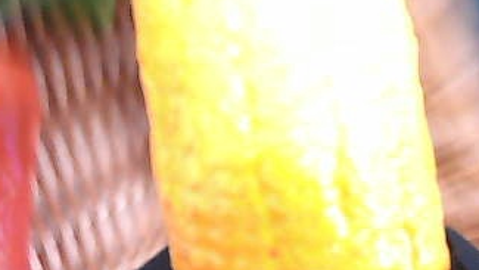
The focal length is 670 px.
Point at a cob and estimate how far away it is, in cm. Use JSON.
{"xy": [288, 133], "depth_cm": 8.5}
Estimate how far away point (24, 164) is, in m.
0.178
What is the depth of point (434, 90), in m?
0.198
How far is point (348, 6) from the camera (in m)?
0.088
